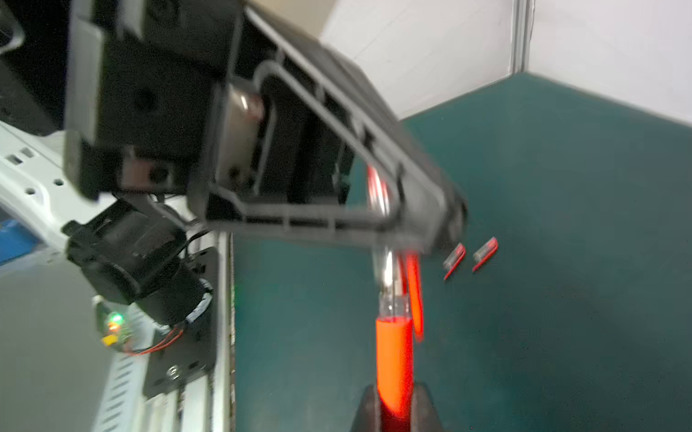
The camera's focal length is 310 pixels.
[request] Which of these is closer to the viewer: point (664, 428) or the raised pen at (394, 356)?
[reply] The raised pen at (394, 356)
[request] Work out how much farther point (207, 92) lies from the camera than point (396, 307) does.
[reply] 0.027 meters
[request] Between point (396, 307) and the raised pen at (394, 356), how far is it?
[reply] 0.012 meters
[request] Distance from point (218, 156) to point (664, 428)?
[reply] 0.338 meters
